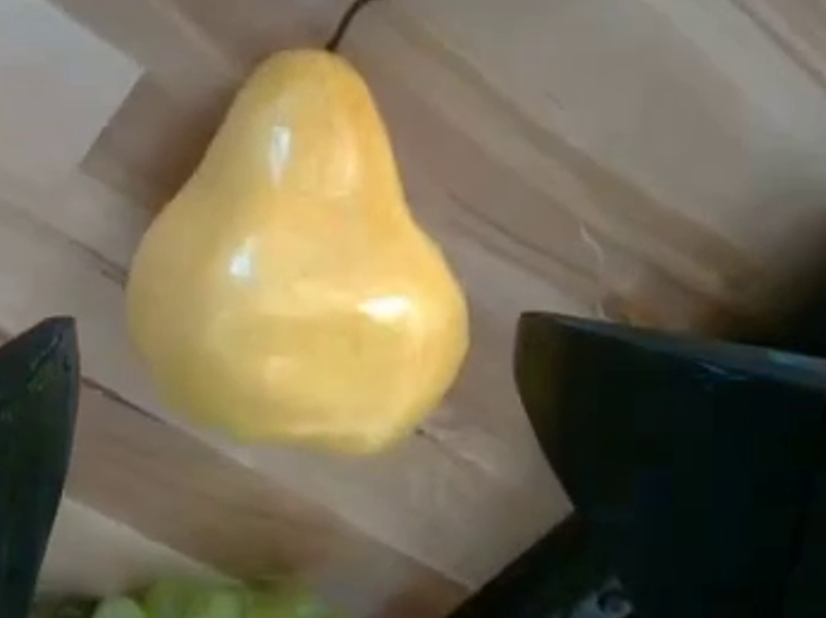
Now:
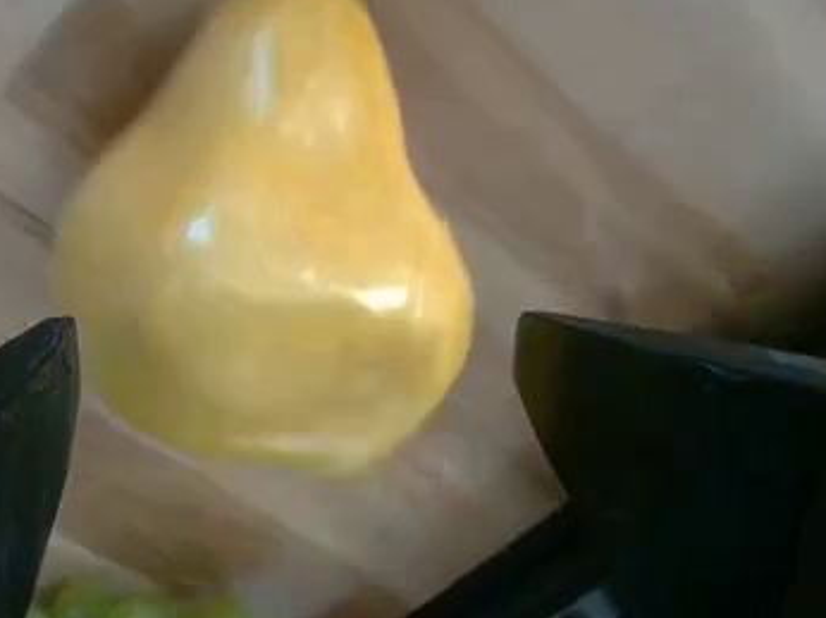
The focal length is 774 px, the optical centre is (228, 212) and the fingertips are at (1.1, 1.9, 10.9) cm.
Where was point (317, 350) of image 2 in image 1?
[335, 355]
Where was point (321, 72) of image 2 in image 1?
[326, 131]
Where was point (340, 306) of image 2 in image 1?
[350, 318]
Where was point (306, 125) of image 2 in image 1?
[317, 174]
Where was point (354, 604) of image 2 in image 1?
[415, 592]
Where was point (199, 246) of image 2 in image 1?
[239, 278]
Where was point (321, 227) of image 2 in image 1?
[333, 256]
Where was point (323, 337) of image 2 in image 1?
[338, 344]
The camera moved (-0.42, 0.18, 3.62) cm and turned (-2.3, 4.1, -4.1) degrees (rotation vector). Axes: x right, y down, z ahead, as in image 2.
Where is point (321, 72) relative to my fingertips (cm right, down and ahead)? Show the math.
In image 1: (326, 131)
Lens distortion: small
With the camera's turn undone = (326, 131) rotated by (2.3, -4.1, 4.1) degrees = (277, 105)
Parallax in x = 277 - 321 = -44 px
Pixels from centre = 277 - 228 = 49 px
Depth = (focal length * move right - pixels from centre * move ahead) / parallax = (774 * (-0.42) - 49 * 3.62) / (-44) = (-325.08 - 177.38) / (-44) = -502.46 / (-44) = 11.4 cm
Right of the camera = (x - centre x) * depth / focal length = (321 - 228) * 11.4 / 774 = 1.4 cm
Down from the camera = (y - centre y) * depth / focal length = (72 - 212) * 11.4 / 774 = -2.1 cm
Offset = (right, down, depth) - fingertips = (1.4, -2.1, 11.4) - (1.1, 1.9, 10.9) = (0.3, -4.0, 0.5) cm
Would closing now pinch that exact spot? no
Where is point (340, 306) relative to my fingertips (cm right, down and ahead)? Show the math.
In image 1: (350, 318)
Lens distortion: small
With the camera's turn undone = (350, 318) rotated by (2.3, -4.1, 4.1) degrees = (287, 292)
Parallax in x = 287 - 340 = -53 px
Pixels from centre = 287 - 228 = 59 px
Depth = (focal length * move right - pixels from centre * move ahead) / parallax = (774 * (-0.42) - 59 * 3.62) / (-53) = (-325.08 - 213.58) / (-53) = -538.66 / (-53) = 10.2 cm
Right of the camera = (x - centre x) * depth / focal length = (340 - 228) * 10.2 / 774 = 1.5 cm
Down from the camera = (y - centre y) * depth / focal length = (306 - 212) * 10.2 / 774 = 1.2 cm
Offset = (right, down, depth) - fingertips = (1.5, 1.2, 10.2) - (1.1, 1.9, 10.9) = (0.4, -0.7, -0.7) cm
Would closing now pinch that exact spot? yes
